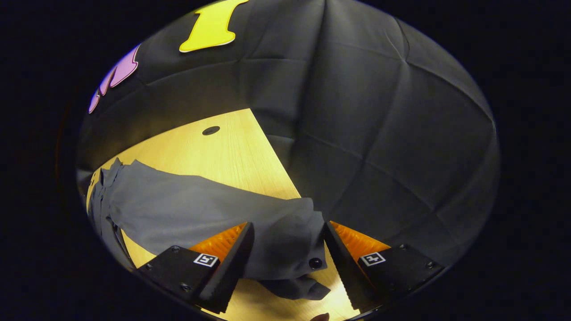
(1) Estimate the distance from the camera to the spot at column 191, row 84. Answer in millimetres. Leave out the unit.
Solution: 301
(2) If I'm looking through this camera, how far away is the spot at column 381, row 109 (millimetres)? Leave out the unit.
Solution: 266
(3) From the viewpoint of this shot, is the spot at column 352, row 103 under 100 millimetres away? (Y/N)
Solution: N
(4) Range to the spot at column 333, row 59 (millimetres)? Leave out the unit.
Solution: 282
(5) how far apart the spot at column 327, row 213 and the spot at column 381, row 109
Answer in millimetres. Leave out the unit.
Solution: 484
